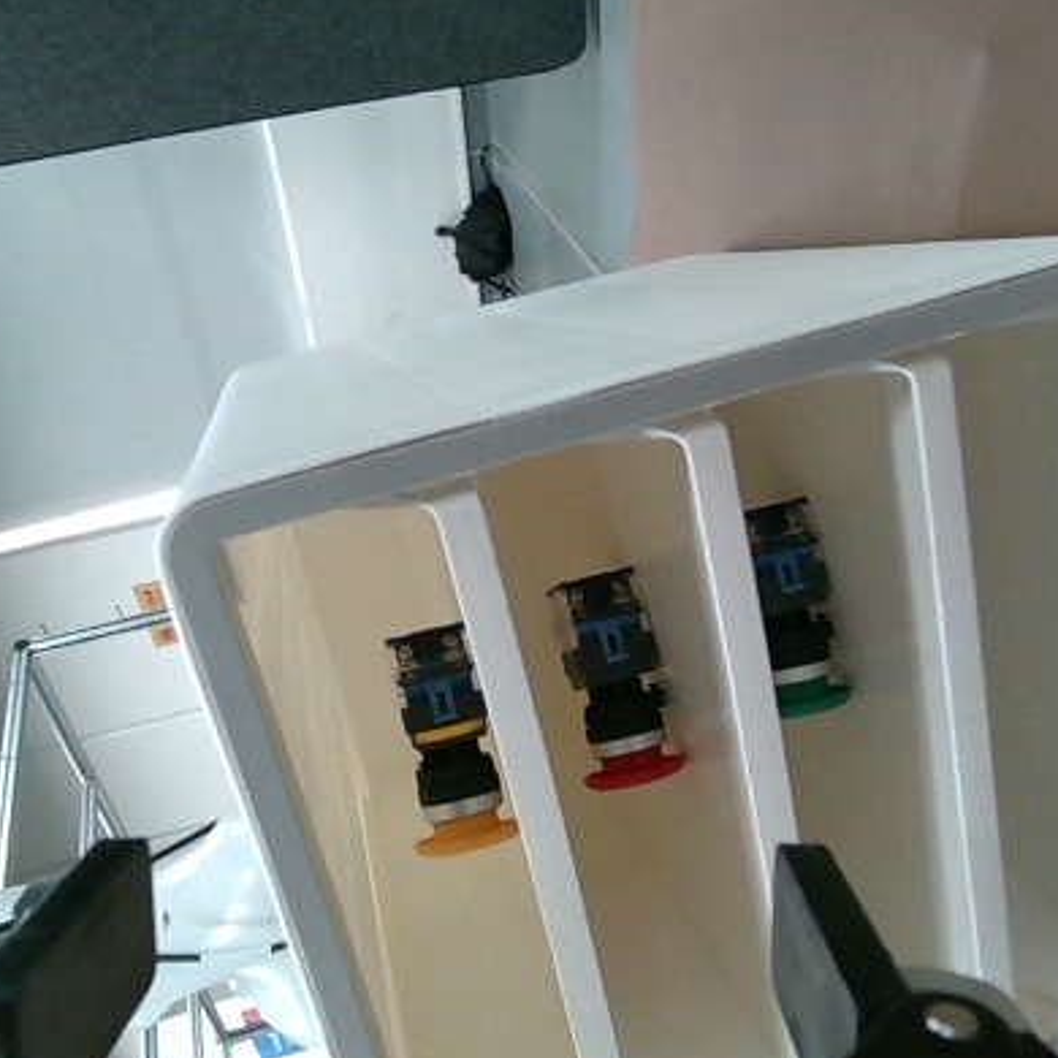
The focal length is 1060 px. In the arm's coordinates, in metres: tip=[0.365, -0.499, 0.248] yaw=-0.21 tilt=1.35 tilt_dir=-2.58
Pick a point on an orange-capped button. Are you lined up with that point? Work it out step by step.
Orange-capped button: pixel (446, 758)
Where the gripper would land if it went straight down: right of the picture
Error right in the picture: about -0.114 m
Error up in the picture: about -0.163 m
Picture right, in the arm's axes = (cos(yaw), sin(yaw)) = (cos(-0.21), sin(-0.21)) = (0.978, -0.208)
Picture up, in the arm's axes = (-sin(yaw), cos(yaw)) = (0.208, 0.978)
Move = error right * picture right + error up * picture up = -0.114 * (0.978, -0.208) + (-0.163) * (0.208, 0.978) = (-0.145, -0.136) m
New position = tip + move = (0.365, -0.499) + (-0.145, -0.136) = (0.220, -0.635) m
Length of the move = sqrt((-0.145)^2 + (-0.136)^2) = 0.199 m
Lined up (within 0.02 m)? 0.199 >= 0.02, so no
